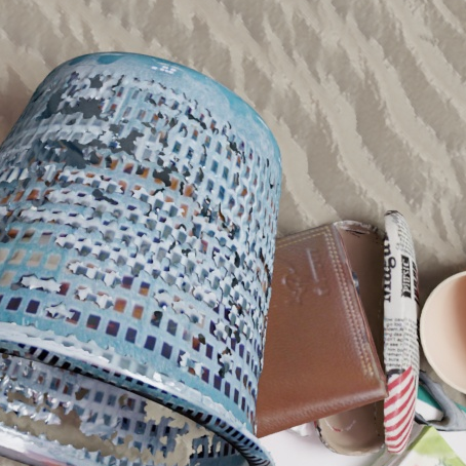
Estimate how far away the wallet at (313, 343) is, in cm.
60.1
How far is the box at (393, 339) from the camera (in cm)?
62.3
